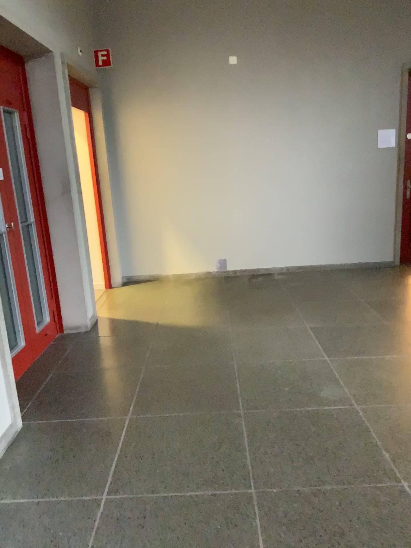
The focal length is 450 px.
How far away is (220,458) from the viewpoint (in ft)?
7.54

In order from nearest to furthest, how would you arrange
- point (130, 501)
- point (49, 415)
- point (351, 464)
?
point (130, 501) < point (351, 464) < point (49, 415)

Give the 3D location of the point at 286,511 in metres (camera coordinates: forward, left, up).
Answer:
(1.93, -0.35, -1.04)

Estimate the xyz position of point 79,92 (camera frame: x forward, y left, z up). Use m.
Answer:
(4.83, 1.34, 1.88)

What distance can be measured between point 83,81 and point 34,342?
289 centimetres

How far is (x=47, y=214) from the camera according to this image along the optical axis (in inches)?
155

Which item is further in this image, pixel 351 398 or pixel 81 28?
pixel 81 28

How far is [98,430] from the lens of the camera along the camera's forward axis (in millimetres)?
2602

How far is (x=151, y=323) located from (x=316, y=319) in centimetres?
153

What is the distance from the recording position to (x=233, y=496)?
6.67 feet

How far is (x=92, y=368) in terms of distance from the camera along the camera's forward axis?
3.40 meters

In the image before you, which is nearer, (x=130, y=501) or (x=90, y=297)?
(x=130, y=501)

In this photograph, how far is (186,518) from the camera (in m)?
1.93

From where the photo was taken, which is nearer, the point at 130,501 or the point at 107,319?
the point at 130,501

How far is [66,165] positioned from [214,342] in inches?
79.3

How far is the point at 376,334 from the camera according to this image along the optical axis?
371cm

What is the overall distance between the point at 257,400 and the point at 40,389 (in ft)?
4.85

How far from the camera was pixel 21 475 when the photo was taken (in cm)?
225

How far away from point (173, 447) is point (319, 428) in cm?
81

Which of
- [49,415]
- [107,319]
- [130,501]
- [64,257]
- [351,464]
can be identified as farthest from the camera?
[107,319]

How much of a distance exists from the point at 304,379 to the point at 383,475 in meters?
0.98

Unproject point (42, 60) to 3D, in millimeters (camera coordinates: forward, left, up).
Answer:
(3652, 1305, 1678)

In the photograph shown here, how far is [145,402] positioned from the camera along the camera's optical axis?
2875 millimetres
